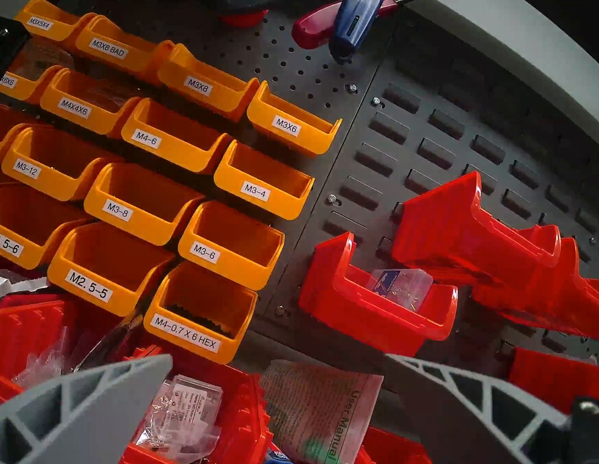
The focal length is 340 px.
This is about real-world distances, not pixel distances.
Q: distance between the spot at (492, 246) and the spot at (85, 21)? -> Roughly 47.4 cm.
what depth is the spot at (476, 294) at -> Roughly 41.4 cm.
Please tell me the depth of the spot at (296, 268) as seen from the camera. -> Roughly 40.3 cm.
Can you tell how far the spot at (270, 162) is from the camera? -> Roughly 40.6 cm.
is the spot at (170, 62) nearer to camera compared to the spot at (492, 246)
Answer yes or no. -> No.
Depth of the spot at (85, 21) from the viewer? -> Roughly 33.0 cm.
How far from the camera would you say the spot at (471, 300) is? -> Roughly 43.7 cm.
